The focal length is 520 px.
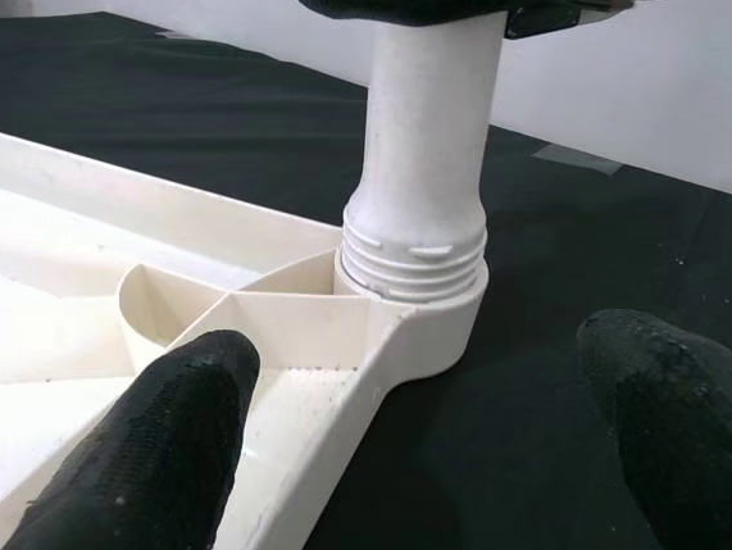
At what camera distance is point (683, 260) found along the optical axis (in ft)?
1.118

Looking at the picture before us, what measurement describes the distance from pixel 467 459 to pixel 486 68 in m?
0.148

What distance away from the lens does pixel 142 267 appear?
8.96 inches

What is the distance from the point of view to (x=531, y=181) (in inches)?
16.85

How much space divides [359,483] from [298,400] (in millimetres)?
42

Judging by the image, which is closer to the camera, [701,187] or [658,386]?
[658,386]

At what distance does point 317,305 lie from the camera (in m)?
0.214

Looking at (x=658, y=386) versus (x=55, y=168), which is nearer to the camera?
(x=658, y=386)

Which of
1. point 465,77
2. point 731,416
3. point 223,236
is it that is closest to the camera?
point 731,416

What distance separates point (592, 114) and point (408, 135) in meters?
0.331

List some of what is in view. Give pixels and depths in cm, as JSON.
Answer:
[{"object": "socket", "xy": [435, 335], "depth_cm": 21.9}]

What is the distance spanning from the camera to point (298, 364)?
0.749 feet

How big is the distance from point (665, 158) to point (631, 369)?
0.417 metres

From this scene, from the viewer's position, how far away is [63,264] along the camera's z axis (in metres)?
0.281

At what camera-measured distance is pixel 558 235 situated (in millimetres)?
355

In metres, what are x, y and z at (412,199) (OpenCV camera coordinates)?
(0.017, -0.028, 0.193)

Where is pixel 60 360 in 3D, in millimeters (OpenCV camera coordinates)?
(-132, 37, 226)

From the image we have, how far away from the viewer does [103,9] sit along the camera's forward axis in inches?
33.02
